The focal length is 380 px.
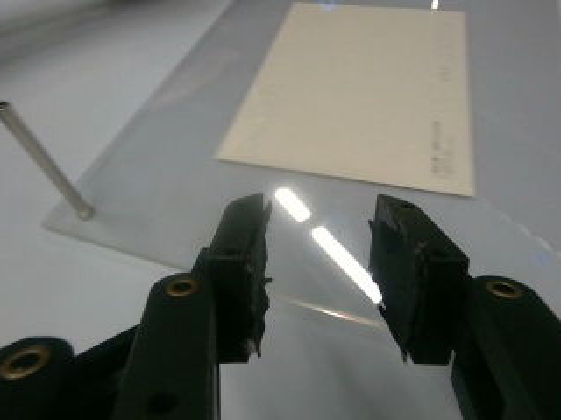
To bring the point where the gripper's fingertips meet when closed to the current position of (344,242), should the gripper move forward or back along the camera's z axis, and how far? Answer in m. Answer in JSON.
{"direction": "forward", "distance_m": 0.062}

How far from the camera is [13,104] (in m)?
0.256

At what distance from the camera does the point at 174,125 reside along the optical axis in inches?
9.14

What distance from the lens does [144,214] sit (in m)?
0.192

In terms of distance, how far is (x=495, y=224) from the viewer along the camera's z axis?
0.175 meters

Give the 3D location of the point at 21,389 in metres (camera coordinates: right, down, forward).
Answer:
(-0.035, 0.024, 0.051)

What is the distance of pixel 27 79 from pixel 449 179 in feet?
0.958

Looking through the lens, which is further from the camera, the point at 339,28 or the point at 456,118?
the point at 339,28

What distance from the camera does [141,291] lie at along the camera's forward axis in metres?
0.166

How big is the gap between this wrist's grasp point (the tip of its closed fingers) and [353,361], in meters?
0.062

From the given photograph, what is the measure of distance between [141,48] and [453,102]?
227 mm

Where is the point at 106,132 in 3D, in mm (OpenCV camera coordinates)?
(-107, -48, 233)

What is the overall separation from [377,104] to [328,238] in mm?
103

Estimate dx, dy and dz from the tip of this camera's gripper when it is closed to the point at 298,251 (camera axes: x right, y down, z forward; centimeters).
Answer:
(-0.1, 1.2, 6.1)

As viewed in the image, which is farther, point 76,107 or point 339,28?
point 339,28

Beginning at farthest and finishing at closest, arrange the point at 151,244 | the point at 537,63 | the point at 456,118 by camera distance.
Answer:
the point at 537,63 > the point at 456,118 > the point at 151,244

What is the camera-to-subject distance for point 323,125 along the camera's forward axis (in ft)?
0.732

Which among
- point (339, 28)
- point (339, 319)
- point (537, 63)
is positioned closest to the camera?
point (339, 319)

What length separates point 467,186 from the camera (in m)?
0.189

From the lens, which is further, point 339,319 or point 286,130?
point 286,130

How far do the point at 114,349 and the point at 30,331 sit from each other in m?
0.124

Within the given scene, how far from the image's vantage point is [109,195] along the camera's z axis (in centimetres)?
20.1

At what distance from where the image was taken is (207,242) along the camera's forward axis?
179mm

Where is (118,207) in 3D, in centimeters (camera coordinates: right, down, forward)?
(-8.3, -0.1, 19.5)

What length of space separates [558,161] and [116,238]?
226mm

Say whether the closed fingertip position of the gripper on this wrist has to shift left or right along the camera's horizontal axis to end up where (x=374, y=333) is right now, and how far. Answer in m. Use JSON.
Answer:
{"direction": "right", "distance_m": 0.027}
